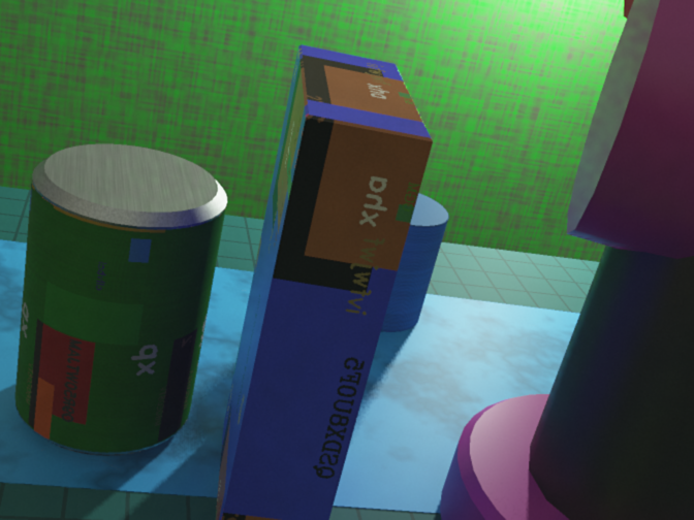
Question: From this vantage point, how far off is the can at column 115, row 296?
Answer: 13.0 inches

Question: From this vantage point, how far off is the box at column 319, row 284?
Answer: 10.8 inches

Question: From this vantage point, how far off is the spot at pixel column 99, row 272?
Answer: 12.8 inches

